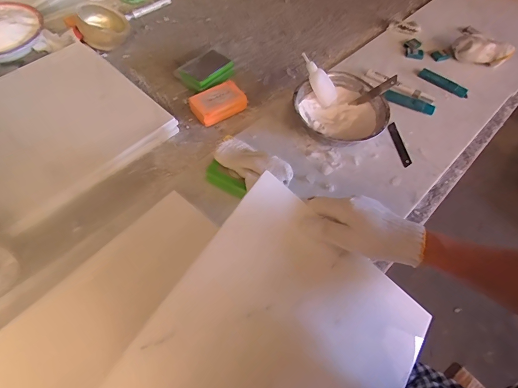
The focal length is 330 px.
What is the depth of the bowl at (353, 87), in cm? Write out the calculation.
Edge pixels: (294, 108), (390, 108)
True span ≈ 17.3 cm
Apparent span = 390 − 294 = 96 px
Distance = focal length × true span ÷ apparent span = 330 × 17.3 ÷ 96 = 59.5 cm
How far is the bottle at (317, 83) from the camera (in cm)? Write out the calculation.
Edge pixels: (303, 52), (329, 106)
True span ≈ 10.8 cm
Apparent span = √((329 − 303)² + (106 − 52)²) = 60 px
Distance = focal length × true span ÷ apparent span = 330 × 10.8 ÷ 60 = 59.4 cm
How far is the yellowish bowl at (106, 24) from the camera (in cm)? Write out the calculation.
Edge pixels: (77, 26), (130, 26)
True span ≈ 11.0 cm
Apparent span = 130 − 77 = 53 px
Distance = focal length × true span ÷ apparent span = 330 × 11.0 ÷ 53 = 68.5 cm
